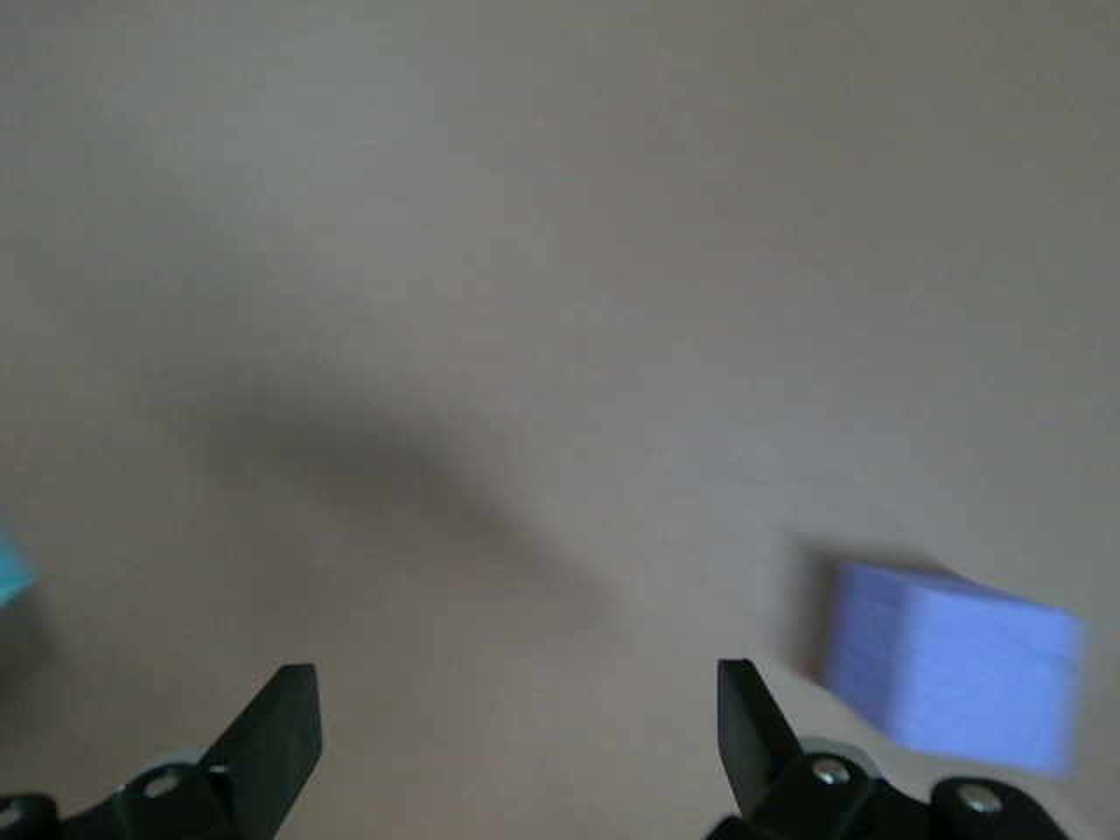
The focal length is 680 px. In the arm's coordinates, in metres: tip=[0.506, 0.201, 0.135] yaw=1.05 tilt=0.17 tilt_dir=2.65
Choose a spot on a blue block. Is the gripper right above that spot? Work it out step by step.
Blue block: at (963, 669)
Going straight down, the gripper lands at: (539, 572)
Gap right in the picture ≈ 0.156 m
Gap up in the picture ≈ -0.028 m
Picture right, in the arm's axes = (cos(yaw), sin(yaw)) = (cos(1.05), sin(1.05)) = (0.498, 0.867)
Picture up, in the arm's axes = (-sin(yaw), cos(yaw)) = (-0.867, 0.498)
Move = gap right * picture right + gap up * picture up = 0.156 * (0.498, 0.867) + (-0.028) * (-0.867, 0.498) = (0.102, 0.121) m
Target = tip + move = (0.506, 0.201) + (0.102, 0.121) = (0.608, 0.322) m
Length of the move = sqrt(0.102^2 + 0.121^2) = 0.158 m
Lined up (within 0.02 m)? 0.158 >= 0.02, so no
